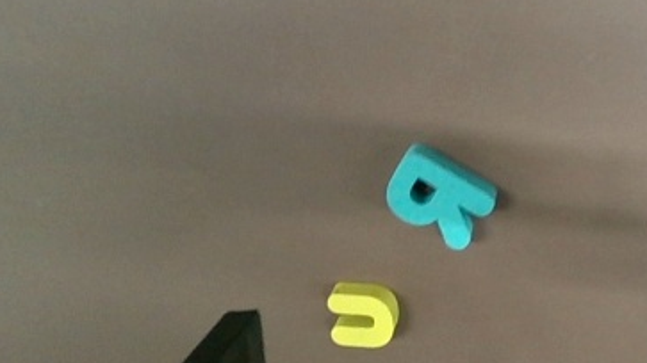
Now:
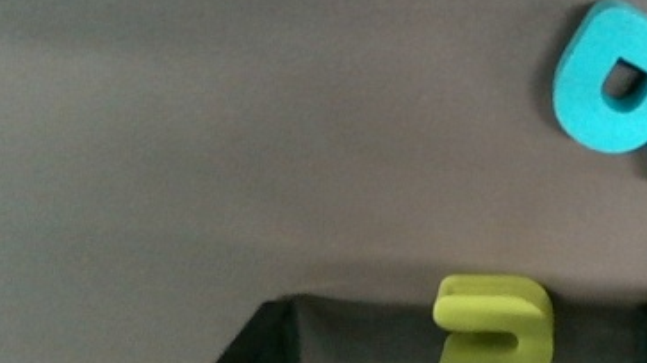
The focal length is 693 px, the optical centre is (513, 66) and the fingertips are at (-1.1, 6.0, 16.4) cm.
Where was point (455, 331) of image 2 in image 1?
[340, 314]
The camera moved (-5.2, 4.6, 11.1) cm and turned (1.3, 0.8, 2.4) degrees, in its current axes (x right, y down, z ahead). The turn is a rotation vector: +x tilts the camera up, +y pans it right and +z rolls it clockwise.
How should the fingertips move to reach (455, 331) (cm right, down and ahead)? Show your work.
In image 1: (340, 314)
Lens distortion: small
With the camera's turn undone = (340, 314) rotated by (-1.3, -0.8, -2.4) degrees = (339, 340)
Disparity in x = 339 - 455 = -116 px
Pixels from centre = 339 - 513 = -174 px
Depth = (focal length × move right - pixels from centre × move ahead) / disparity = (693 × (-5.2) - (-174) × 11.1) / (-116) = (-3603.6 - (-1931.4)) / (-116) = -1672.2 / (-116) = 14.4 cm
Right of the camera = (x - centre x) × depth / focal length = (455 - 513) × 14.4 / 693 = -1.2 cm
Down from the camera = (y - centre y) × depth / focal length = (331 - 66) × 14.4 / 693 = 5.5 cm
From the fingertips = (right, down, depth) - fingertips = (-1.2, 5.5, 14.4) - (-1.1, 6.0, 16.4) = (-0.1, -0.5, -2.0) cm
If I closed now, would that point be between the fingertips? yes
